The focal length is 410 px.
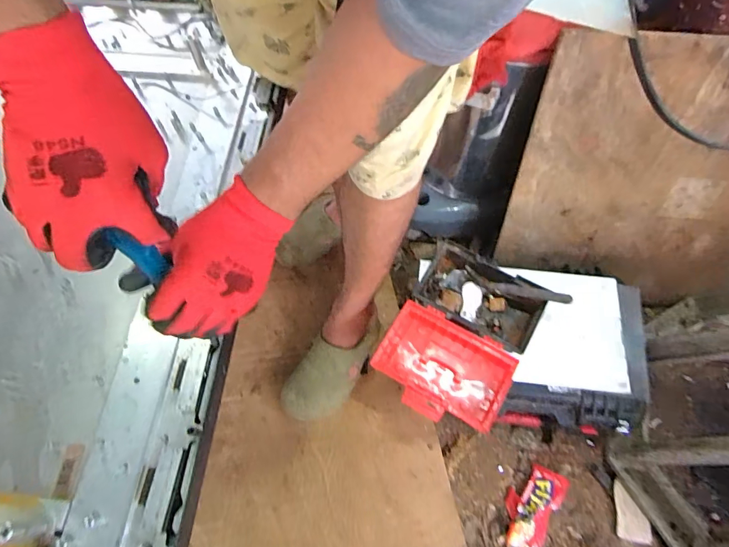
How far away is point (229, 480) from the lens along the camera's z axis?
690mm

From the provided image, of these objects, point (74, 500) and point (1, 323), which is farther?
point (1, 323)

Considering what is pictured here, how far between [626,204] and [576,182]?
0.342 ft

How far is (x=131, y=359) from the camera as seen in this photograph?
0.48 meters

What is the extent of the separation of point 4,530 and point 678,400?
1.00 m

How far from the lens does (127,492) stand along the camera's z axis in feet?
1.38

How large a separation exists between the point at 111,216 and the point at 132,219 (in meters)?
0.01

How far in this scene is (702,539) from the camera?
0.66 meters

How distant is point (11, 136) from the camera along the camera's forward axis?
0.26 metres

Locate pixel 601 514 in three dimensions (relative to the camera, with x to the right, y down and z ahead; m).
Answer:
(0.418, 0.426, 0.714)

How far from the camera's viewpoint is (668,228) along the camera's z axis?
748mm

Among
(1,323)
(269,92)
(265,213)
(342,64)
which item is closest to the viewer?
(342,64)

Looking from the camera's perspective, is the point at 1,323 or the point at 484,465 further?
the point at 484,465

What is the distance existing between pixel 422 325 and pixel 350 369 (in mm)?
166

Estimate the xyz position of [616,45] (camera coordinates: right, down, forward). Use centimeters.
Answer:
(33.9, -30.7, 56.6)

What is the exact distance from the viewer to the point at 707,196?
69.7 cm

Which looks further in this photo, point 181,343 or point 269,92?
point 269,92

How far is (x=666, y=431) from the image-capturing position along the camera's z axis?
0.75 m

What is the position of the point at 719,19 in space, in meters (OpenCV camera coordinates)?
(0.460, -0.328, 0.543)

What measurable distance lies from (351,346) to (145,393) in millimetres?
374

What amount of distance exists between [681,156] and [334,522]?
0.81 m

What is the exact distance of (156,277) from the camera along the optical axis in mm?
358

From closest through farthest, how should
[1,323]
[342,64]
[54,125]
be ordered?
[54,125] → [342,64] → [1,323]
